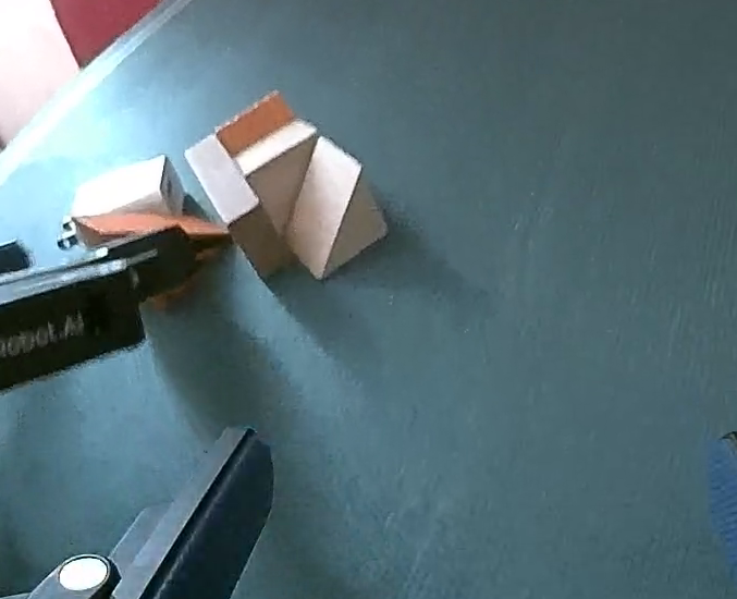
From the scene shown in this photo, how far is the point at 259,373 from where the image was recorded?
195mm

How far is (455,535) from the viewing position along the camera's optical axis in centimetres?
14.0

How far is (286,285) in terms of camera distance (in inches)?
8.54

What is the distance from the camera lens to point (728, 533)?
0.300 feet

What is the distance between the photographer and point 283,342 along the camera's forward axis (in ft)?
0.654

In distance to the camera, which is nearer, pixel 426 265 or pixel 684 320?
pixel 684 320

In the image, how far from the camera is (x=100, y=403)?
21.1 centimetres

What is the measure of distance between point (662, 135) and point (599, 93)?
3.7 cm

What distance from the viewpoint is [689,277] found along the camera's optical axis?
0.531 ft

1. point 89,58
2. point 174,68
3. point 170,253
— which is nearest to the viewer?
point 170,253

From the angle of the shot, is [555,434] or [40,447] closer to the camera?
[555,434]

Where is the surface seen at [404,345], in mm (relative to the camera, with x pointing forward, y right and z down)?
(182, 10, 12)

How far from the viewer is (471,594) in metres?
0.130

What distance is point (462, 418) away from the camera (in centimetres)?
16.0

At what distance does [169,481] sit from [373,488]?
62 mm

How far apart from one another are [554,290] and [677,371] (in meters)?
0.042

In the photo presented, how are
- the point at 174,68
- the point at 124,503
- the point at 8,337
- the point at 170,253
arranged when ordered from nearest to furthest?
1. the point at 8,337
2. the point at 124,503
3. the point at 170,253
4. the point at 174,68

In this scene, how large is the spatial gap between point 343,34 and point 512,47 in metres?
0.107

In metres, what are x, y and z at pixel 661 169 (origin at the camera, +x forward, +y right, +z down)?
(0.191, 0.090, -0.040)

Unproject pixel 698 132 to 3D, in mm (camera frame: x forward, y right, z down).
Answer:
(196, 106, -54)

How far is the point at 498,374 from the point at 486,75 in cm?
14.8

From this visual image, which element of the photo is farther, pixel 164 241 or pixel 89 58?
pixel 89 58

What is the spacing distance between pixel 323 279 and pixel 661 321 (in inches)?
4.07
